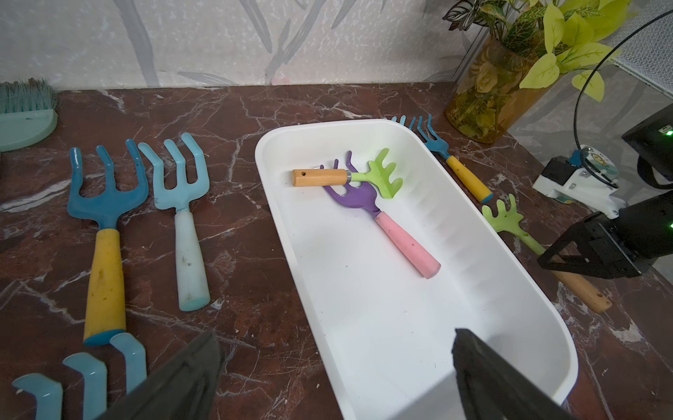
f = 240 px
Q: Left or right: which way must the jaws travel to line up with the yellow handle seen at 468,178?
A: Right
Q: How far do I shift left or right to line up with the pink handle seen at 419,257? Roughly is fine. Write numbers in words.
A: Four inches right
Q: Along the approach direction, how far must the gripper still advance to reach the pink handle seen at 419,257? Roughly is fine. Write numbers in words.
A: Seven inches
Q: Camera distance of the yellow handle seen at 468,178? Roughly is fine. Write numbers in words.
A: Seventeen inches
